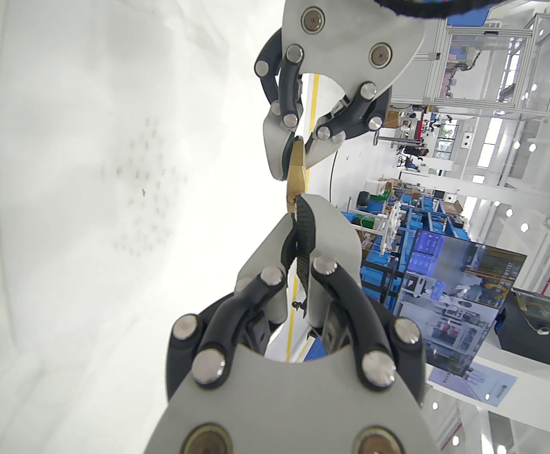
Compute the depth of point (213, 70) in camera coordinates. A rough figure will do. 27 cm.
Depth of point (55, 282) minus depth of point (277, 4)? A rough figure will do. -11 cm.
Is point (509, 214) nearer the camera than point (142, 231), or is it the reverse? Point (142, 231).
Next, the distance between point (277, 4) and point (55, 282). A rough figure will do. 46 cm.
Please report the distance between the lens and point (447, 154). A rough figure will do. 529 cm.
